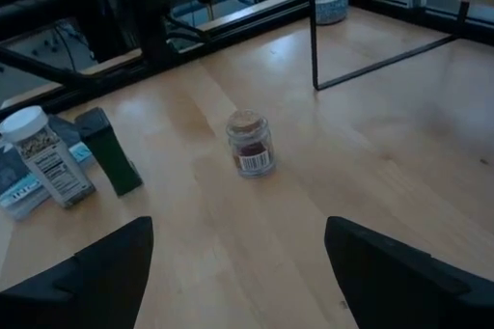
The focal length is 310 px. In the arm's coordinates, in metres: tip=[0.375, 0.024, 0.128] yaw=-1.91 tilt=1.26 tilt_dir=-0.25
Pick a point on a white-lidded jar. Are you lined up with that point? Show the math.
White-lidded jar: at (42, 153)
Where the gripper would land if lowered straight down: below the picture
Offset right in the picture ≈ -0.200 m
Offset up in the picture ≈ 0.181 m
Picture right, in the arm's axes = (cos(yaw), sin(yaw)) = (cos(-1.91), sin(-1.91)) = (-0.333, -0.943)
Picture up, in the arm's axes = (-sin(yaw), cos(yaw)) = (0.943, -0.333)
Move = offset right × picture right + offset up × picture up = -0.200 × (-0.333, -0.943) + 0.181 × (0.943, -0.333) = (0.237, 0.128) m
Target = tip + move = (0.375, 0.024) + (0.237, 0.128) = (0.612, 0.152) m
Length of the move = √(0.237² + 0.128²) = 0.269 m
Lined up (within 0.02 m)? 0.269 ≥ 0.02, so no
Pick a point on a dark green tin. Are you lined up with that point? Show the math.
Dark green tin: at (112, 148)
Where the gripper would land if lowered straight down: below the picture
Offset right in the picture ≈ -0.129 m
Offset up in the picture ≈ 0.183 m
Picture right, in the arm's axes = (cos(yaw), sin(yaw)) = (cos(-1.91), sin(-1.91)) = (-0.333, -0.943)
Picture up, in the arm's axes = (-sin(yaw), cos(yaw)) = (0.943, -0.333)
Move = offset right × picture right + offset up × picture up = -0.129 × (-0.333, -0.943) + 0.183 × (0.943, -0.333) = (0.216, 0.061) m
Target = tip + move = (0.375, 0.024) + (0.216, 0.061) = (0.591, 0.085) m
Length of the move = √(0.216² + 0.061²) = 0.224 m
Lined up (within 0.02 m)? 0.224 ≥ 0.02, so no
